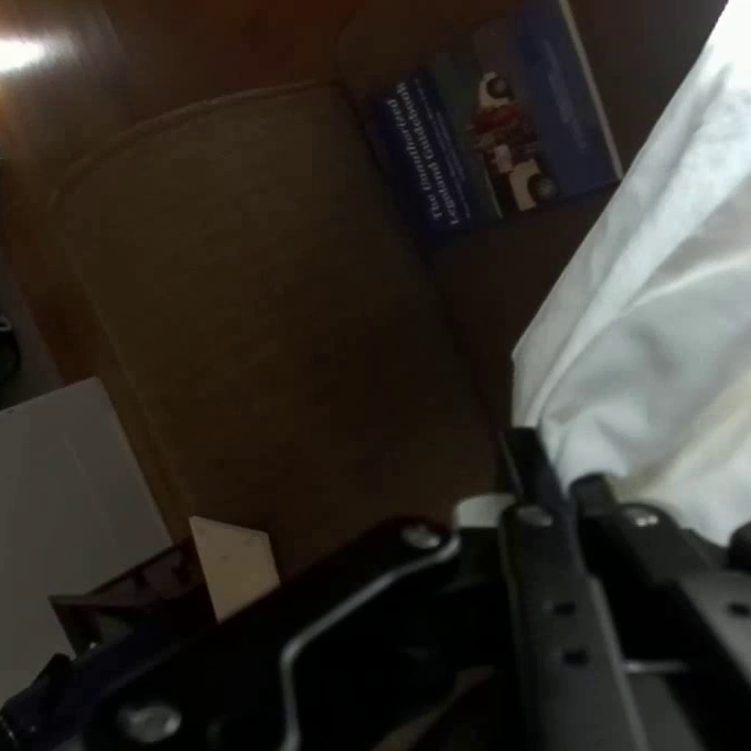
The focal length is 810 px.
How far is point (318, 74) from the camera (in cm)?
87.8
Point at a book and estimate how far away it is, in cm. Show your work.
Pixel: (487, 125)
Edges: (461, 48), (516, 212)
Span in the image = sqrt((516 - 461)^2 + (212 - 48)^2) = 173 px
Real span ≈ 15.1 cm
Distance = focal length * real span / span in the image = 810 * 15.1 / 173 = 70.7 cm
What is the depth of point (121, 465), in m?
2.796
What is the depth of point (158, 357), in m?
0.813
